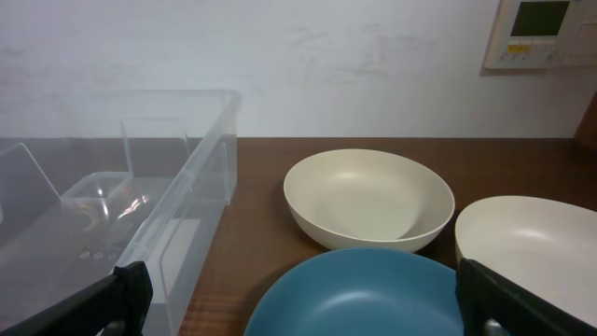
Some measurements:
on the wrist cam picture how far up or down is the blue bowl located at x=364, y=294 from where the fingers aim
=> down: 15.0 cm
Does the blue bowl located at x=364, y=294 lie left or right of the jaws?
=> right
Moving forward 7 cm along where it's aimed, does the hand stay short of the blue bowl located at x=364, y=294? (yes/no)
=> yes
